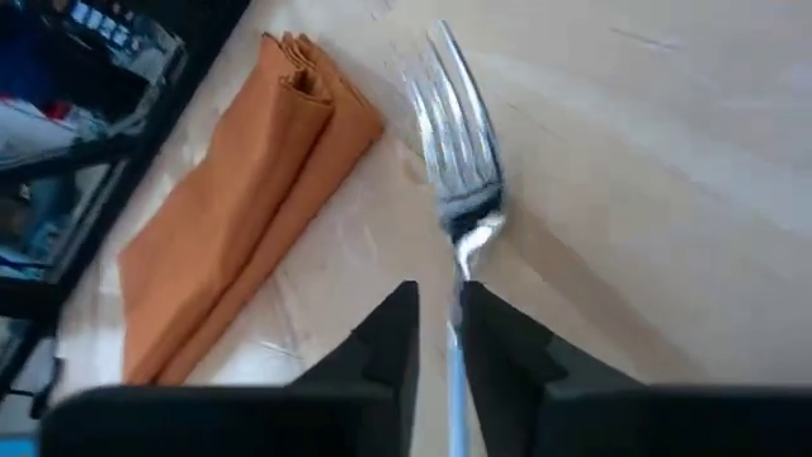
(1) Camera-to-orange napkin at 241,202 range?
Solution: Approximately 0.208 m.
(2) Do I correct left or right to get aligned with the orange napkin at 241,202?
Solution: Left.
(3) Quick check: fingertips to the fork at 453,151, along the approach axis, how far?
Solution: Approximately 0.064 m.
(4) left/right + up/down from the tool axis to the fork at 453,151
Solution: 0.009 m to the right / 0.028 m up.
